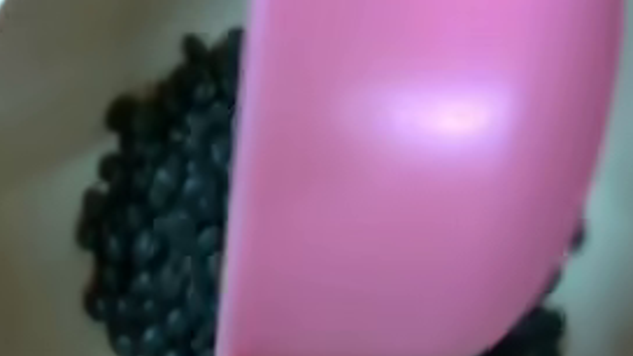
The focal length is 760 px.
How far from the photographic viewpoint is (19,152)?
0.187m

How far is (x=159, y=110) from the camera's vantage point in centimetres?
21.5

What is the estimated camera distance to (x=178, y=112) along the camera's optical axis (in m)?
0.214

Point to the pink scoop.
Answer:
[415, 105]

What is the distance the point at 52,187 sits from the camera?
0.199m

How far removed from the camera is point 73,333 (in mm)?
194

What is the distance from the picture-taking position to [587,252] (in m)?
0.197

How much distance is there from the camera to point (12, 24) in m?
0.175

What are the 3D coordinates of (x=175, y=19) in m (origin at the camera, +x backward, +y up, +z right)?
(-0.213, 0.044, -0.040)

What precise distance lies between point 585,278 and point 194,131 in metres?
0.109

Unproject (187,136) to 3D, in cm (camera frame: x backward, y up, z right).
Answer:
(-21.2, 1.2, -3.7)

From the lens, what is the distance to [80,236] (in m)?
0.207
